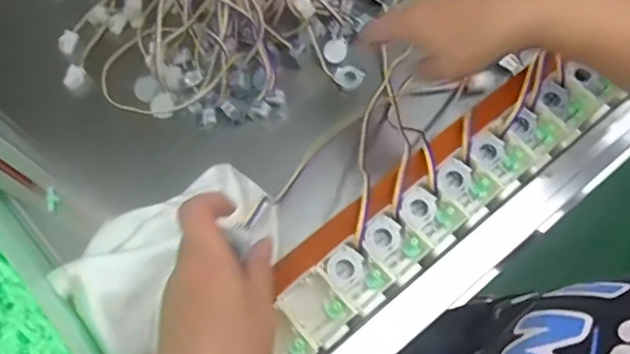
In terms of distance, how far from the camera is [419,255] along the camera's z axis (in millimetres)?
394

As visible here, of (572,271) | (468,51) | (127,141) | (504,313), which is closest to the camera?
(504,313)

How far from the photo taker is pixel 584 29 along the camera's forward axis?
350 mm

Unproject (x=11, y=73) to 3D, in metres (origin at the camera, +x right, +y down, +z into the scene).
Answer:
(-0.376, -0.129, 0.678)

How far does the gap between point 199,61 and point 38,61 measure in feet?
0.85

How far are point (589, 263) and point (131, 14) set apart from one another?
0.93 metres

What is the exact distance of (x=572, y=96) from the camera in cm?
43.0

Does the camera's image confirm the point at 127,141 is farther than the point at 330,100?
Yes

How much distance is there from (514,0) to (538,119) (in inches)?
4.14

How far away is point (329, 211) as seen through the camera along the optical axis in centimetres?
62.6

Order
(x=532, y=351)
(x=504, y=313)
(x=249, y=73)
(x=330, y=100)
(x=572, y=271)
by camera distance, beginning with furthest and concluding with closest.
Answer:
(x=572, y=271), (x=330, y=100), (x=249, y=73), (x=504, y=313), (x=532, y=351)

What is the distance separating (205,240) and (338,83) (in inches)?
12.61

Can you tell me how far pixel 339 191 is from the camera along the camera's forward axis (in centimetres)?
62.6

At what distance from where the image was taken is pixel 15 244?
0.46m

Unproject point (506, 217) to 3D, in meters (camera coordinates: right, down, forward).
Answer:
(0.263, 0.056, 0.749)

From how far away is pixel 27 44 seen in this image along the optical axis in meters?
0.70

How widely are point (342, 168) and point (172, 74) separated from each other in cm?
21.2

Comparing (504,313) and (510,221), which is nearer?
(504,313)

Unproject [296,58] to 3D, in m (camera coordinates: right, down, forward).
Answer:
(-0.019, -0.126, 0.580)

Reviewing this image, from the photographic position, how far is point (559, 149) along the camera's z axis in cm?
43.8

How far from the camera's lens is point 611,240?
1031 millimetres

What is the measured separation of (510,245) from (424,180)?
39.2cm

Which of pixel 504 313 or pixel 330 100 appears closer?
pixel 504 313
